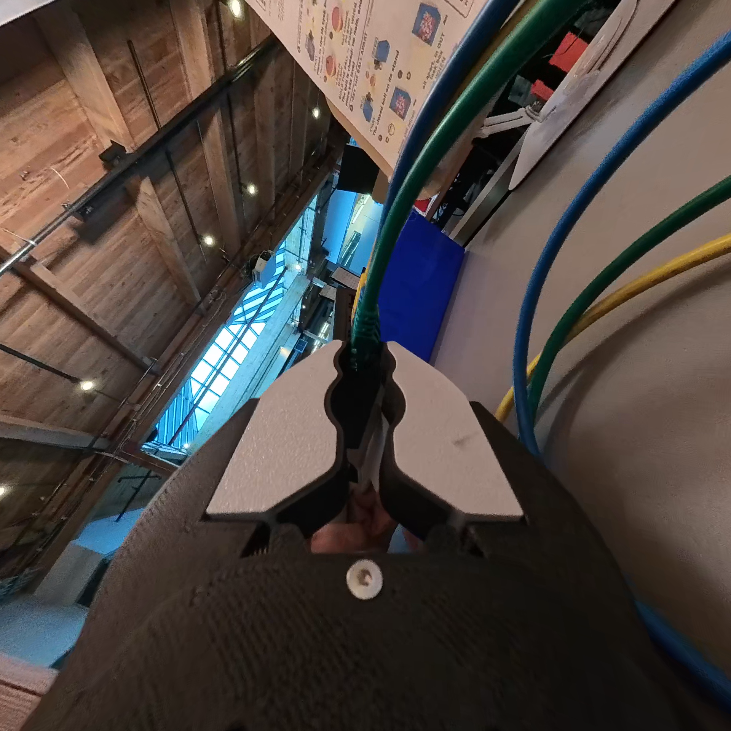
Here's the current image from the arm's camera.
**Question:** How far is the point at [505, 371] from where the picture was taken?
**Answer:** 0.21 m

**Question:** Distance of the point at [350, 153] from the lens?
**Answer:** 1.73 m

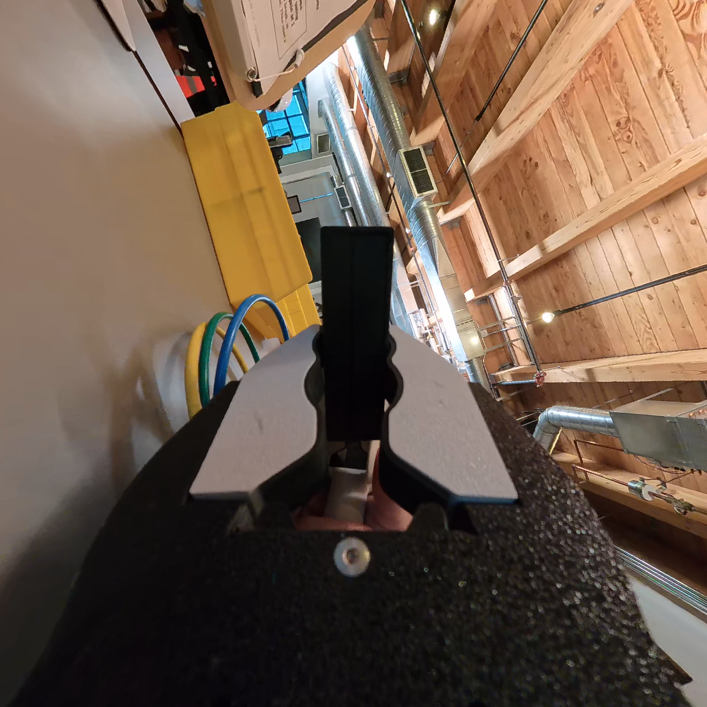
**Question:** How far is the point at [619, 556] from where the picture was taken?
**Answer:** 2.66 m

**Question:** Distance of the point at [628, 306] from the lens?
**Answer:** 2.60 m

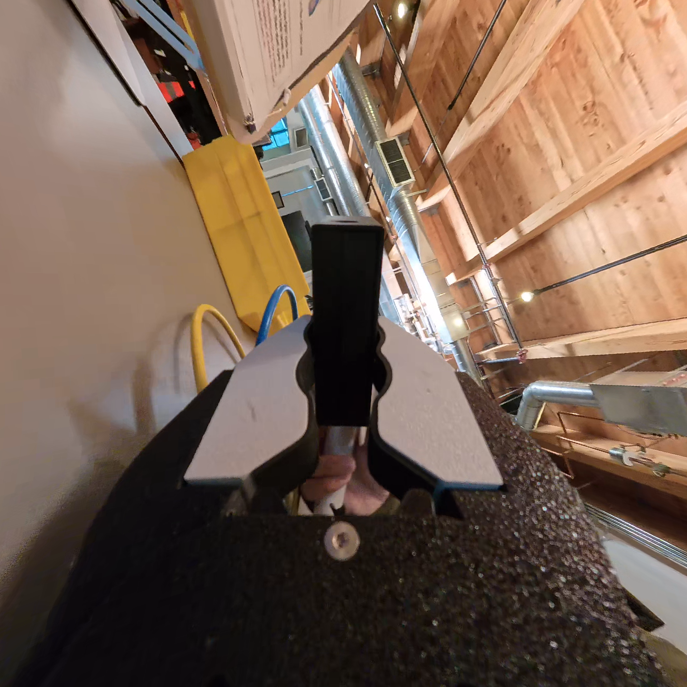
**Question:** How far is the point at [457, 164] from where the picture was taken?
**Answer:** 3.56 m

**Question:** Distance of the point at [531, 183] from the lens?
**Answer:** 2.94 m

